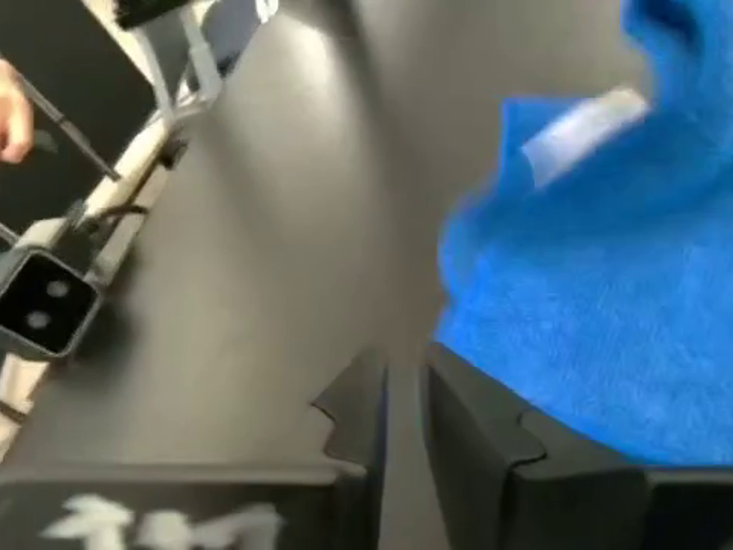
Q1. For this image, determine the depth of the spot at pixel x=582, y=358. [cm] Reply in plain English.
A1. I'd estimate 13.9cm.

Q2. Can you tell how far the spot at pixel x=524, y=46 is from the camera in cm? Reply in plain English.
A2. About 24.4cm.

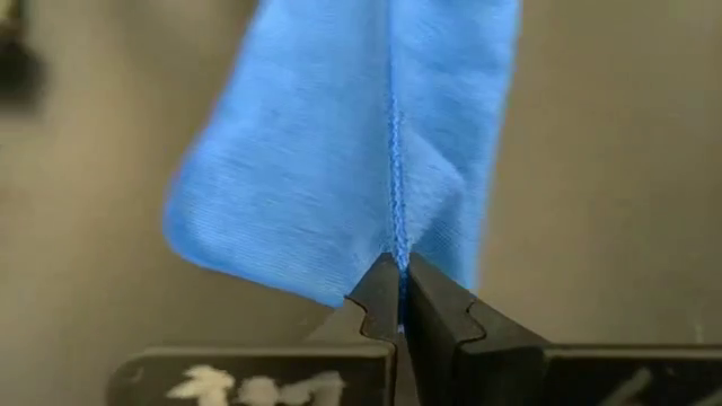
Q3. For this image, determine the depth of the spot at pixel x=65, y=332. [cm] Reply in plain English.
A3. I'd estimate 17.9cm.

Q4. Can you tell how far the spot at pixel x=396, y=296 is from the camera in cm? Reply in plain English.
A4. About 7.7cm.

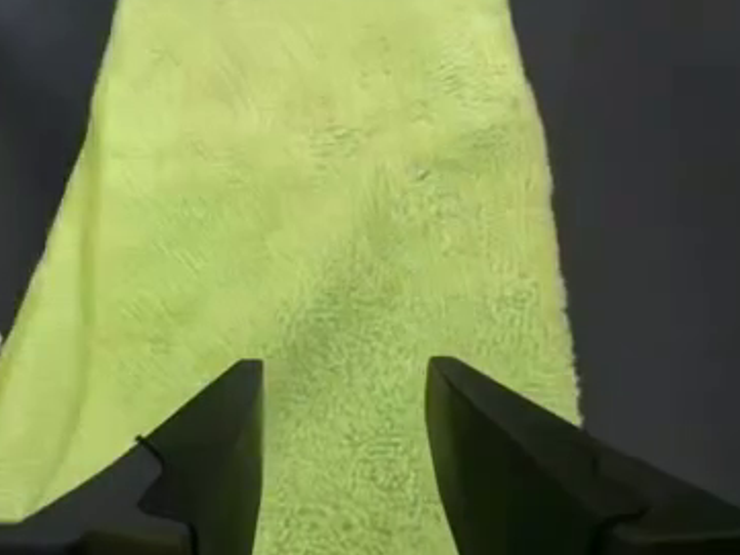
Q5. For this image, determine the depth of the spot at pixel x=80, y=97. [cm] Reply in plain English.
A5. I'd estimate 23.5cm.

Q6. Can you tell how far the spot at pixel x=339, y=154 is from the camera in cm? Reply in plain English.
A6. About 20.7cm.

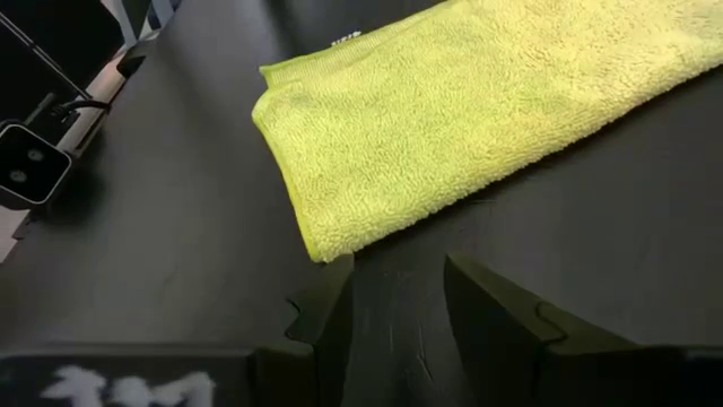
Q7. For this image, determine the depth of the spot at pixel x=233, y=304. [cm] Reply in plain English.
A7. I'd estimate 17.7cm.

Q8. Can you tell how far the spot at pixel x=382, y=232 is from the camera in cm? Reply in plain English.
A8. About 16.5cm.

